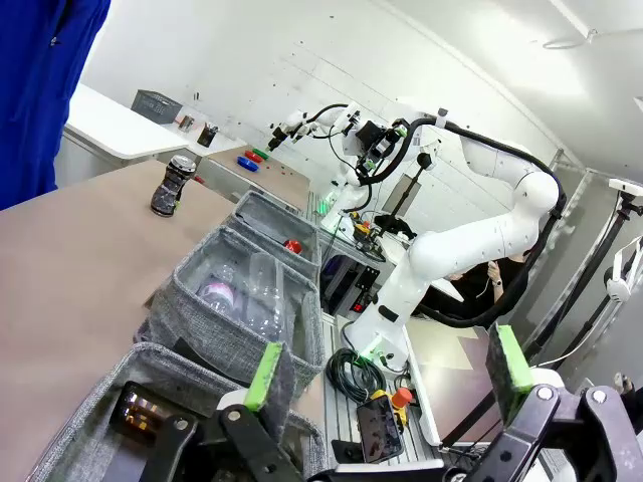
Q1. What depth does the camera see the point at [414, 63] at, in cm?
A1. 278.1 cm

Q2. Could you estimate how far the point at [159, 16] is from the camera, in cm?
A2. 221.0 cm

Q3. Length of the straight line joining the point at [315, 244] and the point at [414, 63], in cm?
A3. 257.7 cm

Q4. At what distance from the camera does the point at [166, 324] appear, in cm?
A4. 39.2 cm

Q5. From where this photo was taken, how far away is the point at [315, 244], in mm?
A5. 894 mm

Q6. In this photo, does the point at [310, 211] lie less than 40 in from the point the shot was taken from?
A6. No

